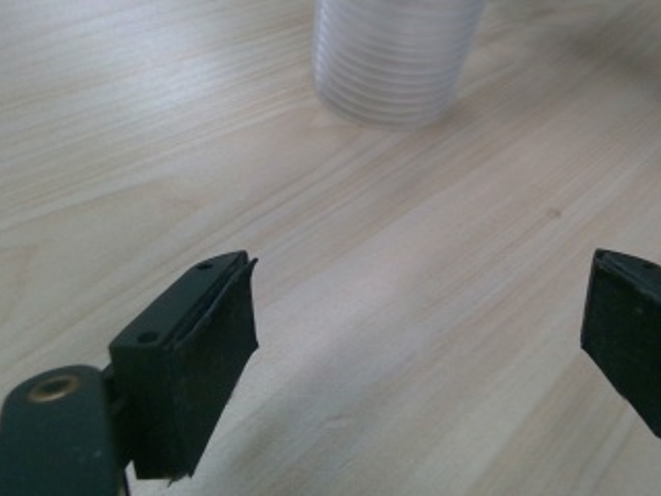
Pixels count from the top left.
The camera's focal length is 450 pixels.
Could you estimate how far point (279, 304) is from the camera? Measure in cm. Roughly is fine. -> 15 centimeters.
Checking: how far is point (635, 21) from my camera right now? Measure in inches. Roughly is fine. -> Estimated at 12 inches.
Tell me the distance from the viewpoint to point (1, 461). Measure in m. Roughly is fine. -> 0.05 meters, roughly.
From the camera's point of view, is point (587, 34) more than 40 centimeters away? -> No
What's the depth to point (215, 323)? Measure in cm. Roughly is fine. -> It's 8 centimeters away.
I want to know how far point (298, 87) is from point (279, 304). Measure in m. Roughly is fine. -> 0.12 meters or so.
